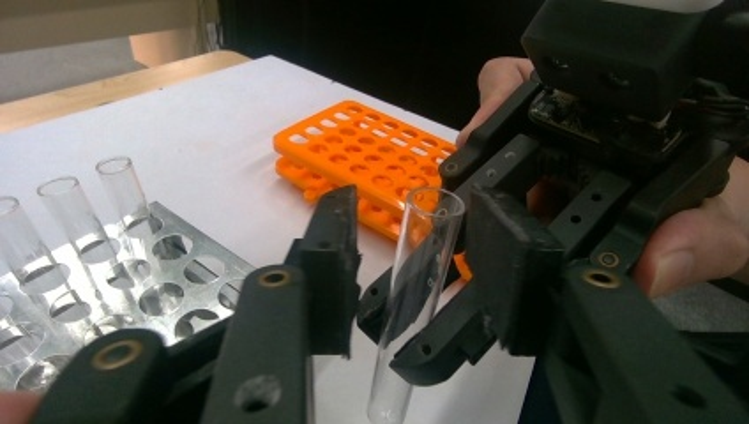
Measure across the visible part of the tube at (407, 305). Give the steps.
Actual size ≈ 1.4 cm
Edges: (387, 301), (434, 312)
Apparent size = √((434 - 387)² + (312 - 301)²) = 48 px
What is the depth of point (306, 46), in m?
1.37
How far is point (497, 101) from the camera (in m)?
0.16
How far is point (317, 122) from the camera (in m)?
0.37
